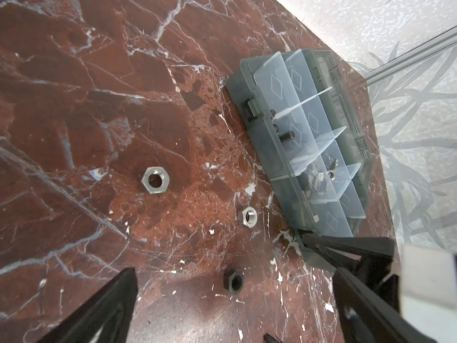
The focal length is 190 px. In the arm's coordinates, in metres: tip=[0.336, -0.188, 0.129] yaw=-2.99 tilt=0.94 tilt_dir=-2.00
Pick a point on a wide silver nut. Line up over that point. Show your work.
Wide silver nut: pixel (155, 179)
Going straight down, the gripper lands at: (159, 255)
Offset right in the image ≈ -0.012 m
Offset up in the image ≈ 0.067 m
Image right, in the arm's axes = (cos(yaw), sin(yaw)) = (cos(-2.99), sin(-2.99)) = (-0.989, -0.151)
Image up, in the arm's axes = (-sin(yaw), cos(yaw)) = (0.151, -0.989)
Move = offset right × image right + offset up × image up = -0.012 × (-0.989, -0.151) + 0.067 × (0.151, -0.989) = (0.022, -0.064) m
Target = tip + move = (0.336, -0.188) + (0.022, -0.064) = (0.358, -0.252) m
Length of the move = √(0.022² + (-0.064)²) = 0.068 m
Already lined up (within 0.02 m)? 0.068 ≥ 0.02, so no
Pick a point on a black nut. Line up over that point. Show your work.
Black nut: pixel (233, 281)
Going straight down, the gripper lands at: (159, 255)
Offset right in the image ≈ 0.084 m
Offset up in the image ≈ -0.032 m
Image right, in the arm's axes = (cos(yaw), sin(yaw)) = (cos(-2.99), sin(-2.99)) = (-0.989, -0.151)
Image up, in the arm's axes = (-sin(yaw), cos(yaw)) = (0.151, -0.989)
Move = offset right × image right + offset up × image up = 0.084 × (-0.989, -0.151) + (-0.032) × (0.151, -0.989) = (-0.088, 0.019) m
Target = tip + move = (0.336, -0.188) + (-0.088, 0.019) = (0.248, -0.169) m
Length of the move = √((-0.088)² + 0.019²) = 0.090 m
Already lined up (within 0.02 m)? 0.090 ≥ 0.02, so no
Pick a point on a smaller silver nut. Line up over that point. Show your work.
Smaller silver nut: pixel (250, 216)
Going straight down, the gripper lands at: (159, 255)
Offset right in the image ≈ 0.110 m
Offset up in the image ≈ 0.037 m
Image right, in the arm's axes = (cos(yaw), sin(yaw)) = (cos(-2.99), sin(-2.99)) = (-0.989, -0.151)
Image up, in the arm's axes = (-sin(yaw), cos(yaw)) = (0.151, -0.989)
Move = offset right × image right + offset up × image up = 0.110 × (-0.989, -0.151) + 0.037 × (0.151, -0.989) = (-0.103, -0.053) m
Target = tip + move = (0.336, -0.188) + (-0.103, -0.053) = (0.233, -0.241) m
Length of the move = √((-0.103)² + (-0.053)²) = 0.116 m
Already lined up (within 0.02 m)? 0.116 ≥ 0.02, so no
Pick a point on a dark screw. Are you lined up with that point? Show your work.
Dark screw: pixel (287, 137)
Going straight down, the gripper lands at: (159, 255)
Offset right in the image ≈ 0.159 m
Offset up in the image ≈ 0.145 m
Image right, in the arm's axes = (cos(yaw), sin(yaw)) = (cos(-2.99), sin(-2.99)) = (-0.989, -0.151)
Image up, in the arm's axes = (-sin(yaw), cos(yaw)) = (0.151, -0.989)
Move = offset right × image right + offset up × image up = 0.159 × (-0.989, -0.151) + 0.145 × (0.151, -0.989) = (-0.135, -0.167) m
Target = tip + move = (0.336, -0.188) + (-0.135, -0.167) = (0.201, -0.355) m
Length of the move = √((-0.135)² + (-0.167)²) = 0.215 m
Lined up (within 0.02 m)? 0.215 ≥ 0.02, so no
